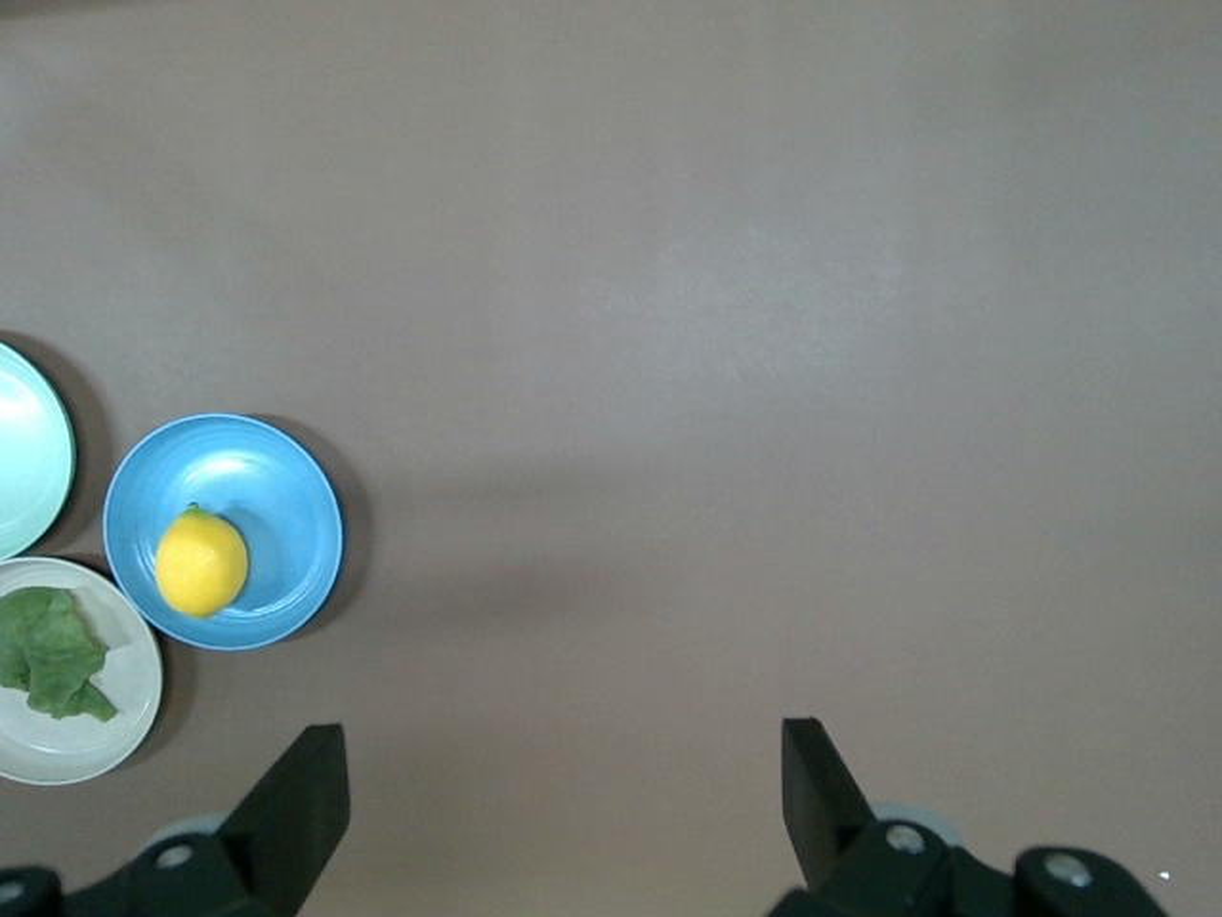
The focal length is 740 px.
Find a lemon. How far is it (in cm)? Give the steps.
Location: (201, 562)
Opposite edges: (179, 609), (223, 520)
Size in pixels = √((223 - 179)² + (609 - 520)²) = 99 px
Physical size ≈ 7.5 cm
Depth = focal length × physical size / size in pixels = 740 × 7.5 / 99 = 56.1 cm
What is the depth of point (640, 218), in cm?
59.6
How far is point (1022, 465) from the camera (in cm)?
61.3
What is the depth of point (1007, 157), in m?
0.586
